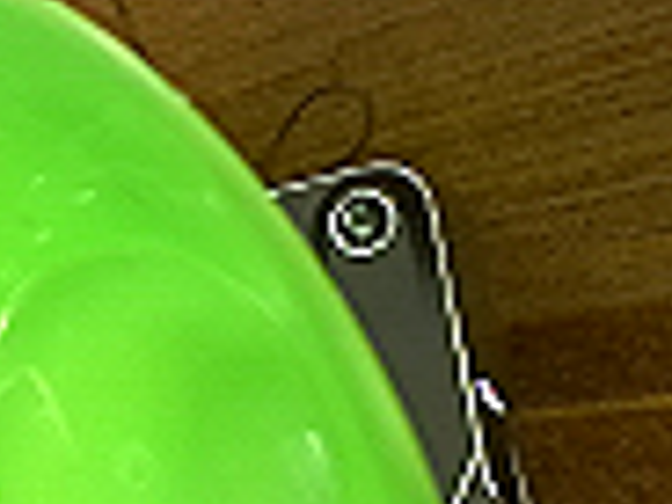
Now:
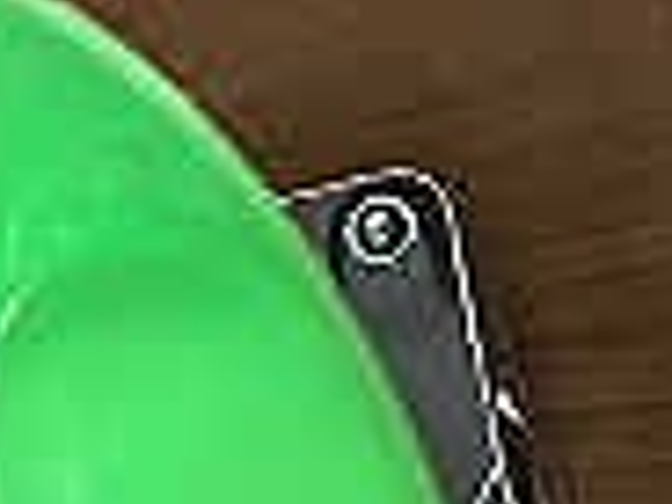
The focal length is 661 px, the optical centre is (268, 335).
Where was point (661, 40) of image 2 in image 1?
out of view
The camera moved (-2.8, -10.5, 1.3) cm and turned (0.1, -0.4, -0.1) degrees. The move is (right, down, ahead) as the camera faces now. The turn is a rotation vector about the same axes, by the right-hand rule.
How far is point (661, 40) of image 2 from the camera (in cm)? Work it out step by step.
In image 1: out of view, so can't triangulate
Depth ≈ 74.3 cm
